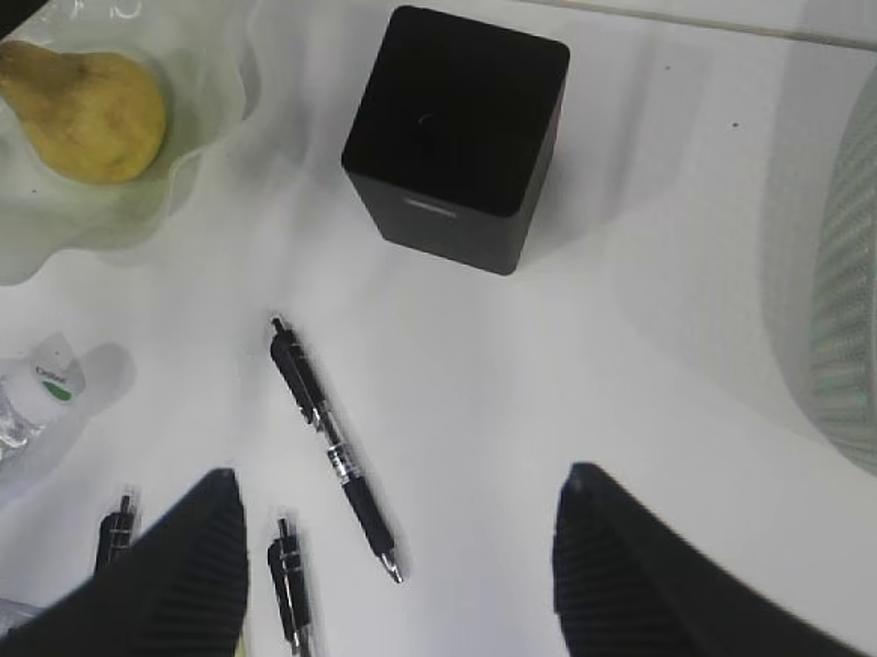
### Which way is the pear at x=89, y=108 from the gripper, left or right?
left

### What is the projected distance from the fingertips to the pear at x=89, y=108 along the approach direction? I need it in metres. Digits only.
0.285

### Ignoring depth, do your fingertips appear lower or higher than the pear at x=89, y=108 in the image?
lower

